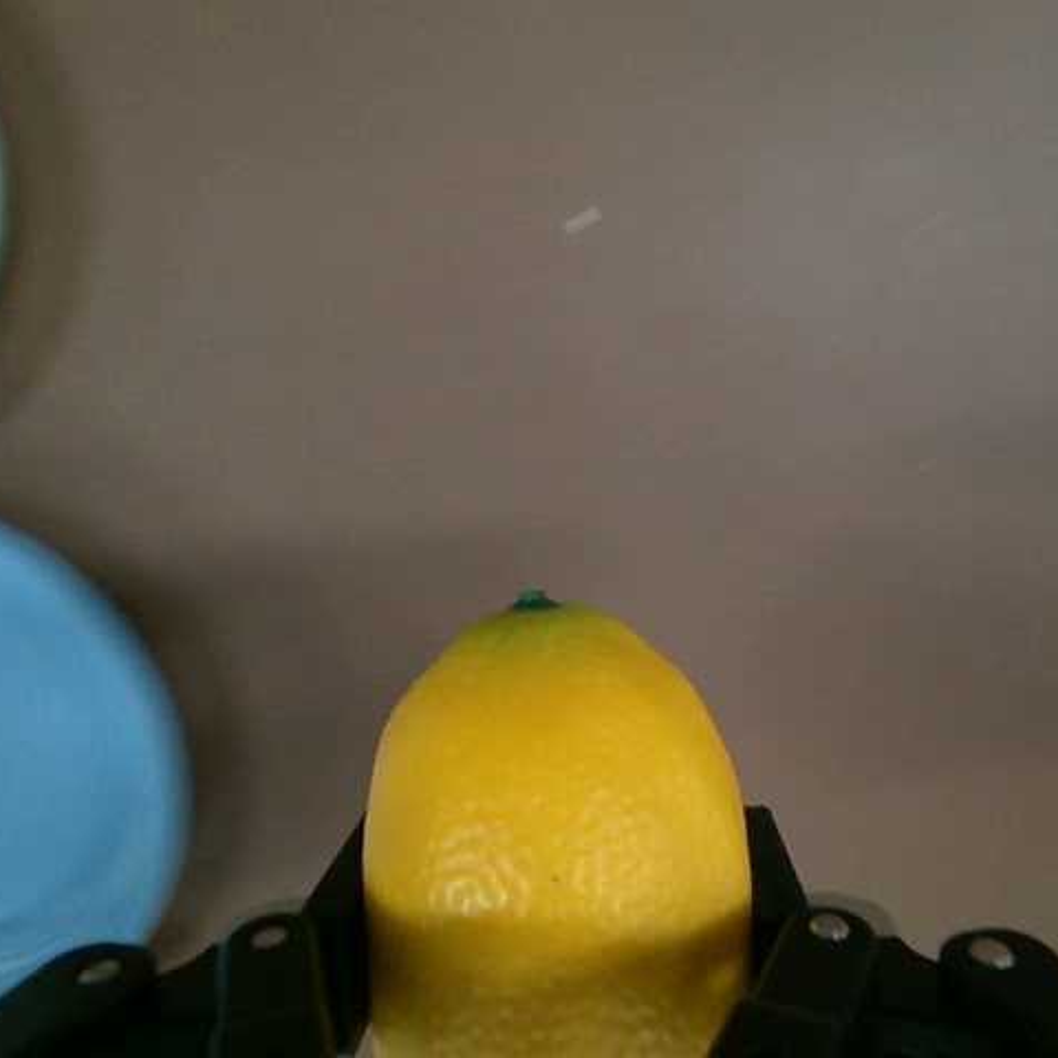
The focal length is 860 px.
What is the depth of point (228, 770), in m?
0.31
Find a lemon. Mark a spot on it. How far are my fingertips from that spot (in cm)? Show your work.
Where the fingertips would meet: pixel (568, 843), depth ~ 16.4 cm
Lemon: pixel (558, 876), depth ~ 11.0 cm
Forward = object depth - fingertip depth = 11.0 - 16.4 = -5.4 cm
Right of the fingertips ~ 0.2 cm
Down from the fingertips ~ -1.5 cm
Distance = sqrt(forward**2 + right**2 + down**2) = sqrt((-5.4)**2 + 0.2**2 + (-1.5)**2) = 5.6 cm
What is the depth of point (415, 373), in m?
0.29
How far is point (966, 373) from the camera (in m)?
0.30
